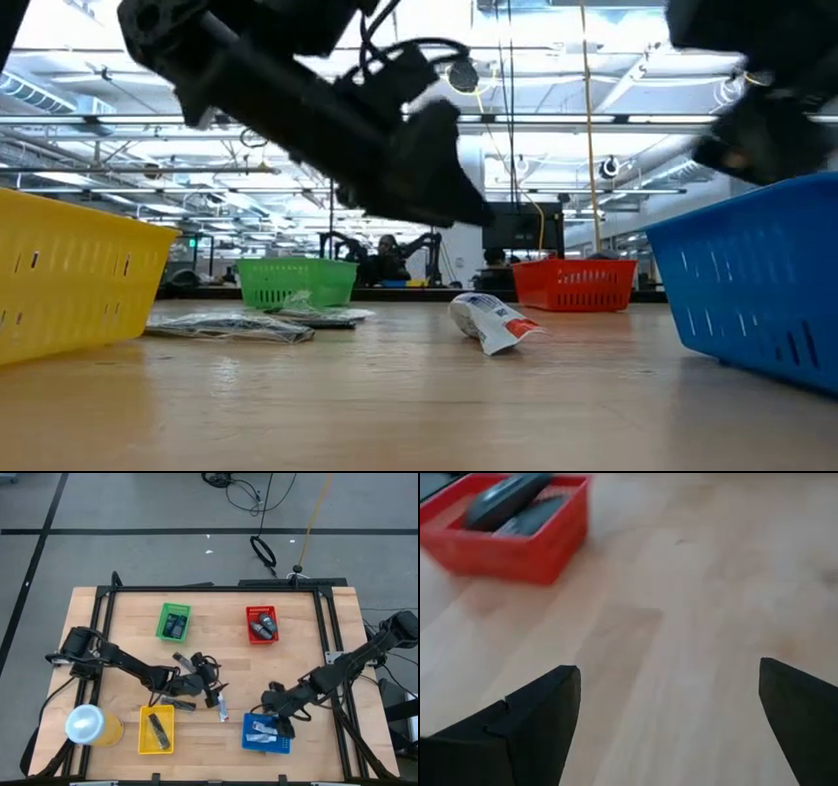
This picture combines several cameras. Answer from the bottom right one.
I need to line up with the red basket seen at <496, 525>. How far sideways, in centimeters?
15.0 left
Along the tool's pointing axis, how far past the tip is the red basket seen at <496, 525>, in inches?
8.6
